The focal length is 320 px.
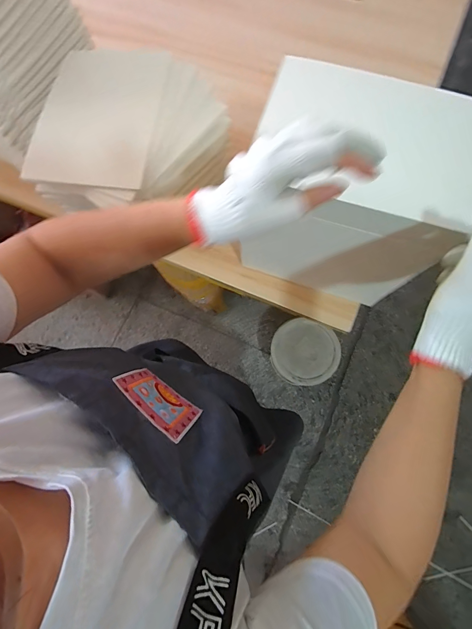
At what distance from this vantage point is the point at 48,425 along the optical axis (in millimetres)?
217

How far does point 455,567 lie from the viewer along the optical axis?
3.864 feet

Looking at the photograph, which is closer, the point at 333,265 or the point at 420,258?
the point at 420,258

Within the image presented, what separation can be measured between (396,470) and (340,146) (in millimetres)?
292

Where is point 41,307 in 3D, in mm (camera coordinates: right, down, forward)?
(-207, -7, 341)

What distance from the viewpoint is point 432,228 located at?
352 mm

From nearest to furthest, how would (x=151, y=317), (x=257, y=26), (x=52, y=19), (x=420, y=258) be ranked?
(x=420, y=258) → (x=52, y=19) → (x=257, y=26) → (x=151, y=317)

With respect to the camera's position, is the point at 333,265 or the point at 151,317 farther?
the point at 151,317

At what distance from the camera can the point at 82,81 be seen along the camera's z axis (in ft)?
1.688

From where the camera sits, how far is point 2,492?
168 millimetres

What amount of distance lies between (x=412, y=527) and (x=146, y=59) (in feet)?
2.277

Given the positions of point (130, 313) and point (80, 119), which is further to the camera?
point (130, 313)

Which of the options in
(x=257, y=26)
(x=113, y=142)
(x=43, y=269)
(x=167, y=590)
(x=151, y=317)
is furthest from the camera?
(x=151, y=317)

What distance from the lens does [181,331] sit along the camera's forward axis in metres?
1.433

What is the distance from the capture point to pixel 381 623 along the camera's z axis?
0.261 m

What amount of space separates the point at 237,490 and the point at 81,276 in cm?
26.2

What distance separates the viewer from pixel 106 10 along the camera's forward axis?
2.688ft

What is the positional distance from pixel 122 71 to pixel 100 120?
8.9cm

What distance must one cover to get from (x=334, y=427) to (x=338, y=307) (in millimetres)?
832

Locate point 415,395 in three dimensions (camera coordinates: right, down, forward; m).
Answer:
(0.172, 0.077, 0.306)

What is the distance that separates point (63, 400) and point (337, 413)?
1236mm

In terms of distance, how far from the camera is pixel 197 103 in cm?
51.5

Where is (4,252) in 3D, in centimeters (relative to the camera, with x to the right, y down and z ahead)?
(-22.8, -6.1, 31.5)
